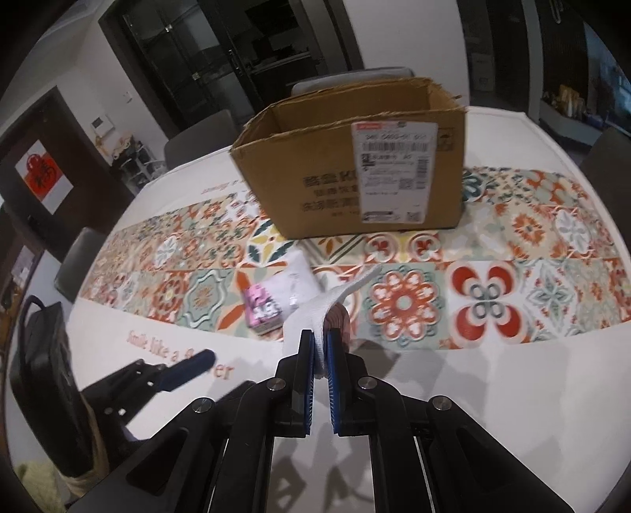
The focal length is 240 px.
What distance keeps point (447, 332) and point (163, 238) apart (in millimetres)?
574

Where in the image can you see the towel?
(335, 300)

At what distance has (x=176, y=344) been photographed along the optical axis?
0.297 meters

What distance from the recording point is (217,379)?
25.1cm

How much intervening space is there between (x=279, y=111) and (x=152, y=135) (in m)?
1.988

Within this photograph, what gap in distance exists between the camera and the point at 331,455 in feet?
0.573

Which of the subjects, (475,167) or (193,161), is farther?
(193,161)

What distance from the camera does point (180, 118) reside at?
1.445 m

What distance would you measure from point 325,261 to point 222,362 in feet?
0.578

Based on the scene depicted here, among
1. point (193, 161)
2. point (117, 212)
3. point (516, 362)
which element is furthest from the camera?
point (117, 212)

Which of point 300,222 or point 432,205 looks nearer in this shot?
point 432,205

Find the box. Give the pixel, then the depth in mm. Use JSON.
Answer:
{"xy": [355, 170], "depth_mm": 219}

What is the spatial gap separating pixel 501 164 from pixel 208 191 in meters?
0.624

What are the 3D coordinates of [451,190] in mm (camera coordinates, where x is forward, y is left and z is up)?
(216, -138, 85)

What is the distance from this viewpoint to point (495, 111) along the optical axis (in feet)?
1.316

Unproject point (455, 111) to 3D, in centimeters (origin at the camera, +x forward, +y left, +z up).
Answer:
(14.5, -11.3, 13.3)

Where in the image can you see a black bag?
(43,379)

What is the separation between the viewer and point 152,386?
0.450 feet

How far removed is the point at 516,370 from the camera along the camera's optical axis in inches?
6.24

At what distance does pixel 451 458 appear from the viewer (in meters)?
0.040
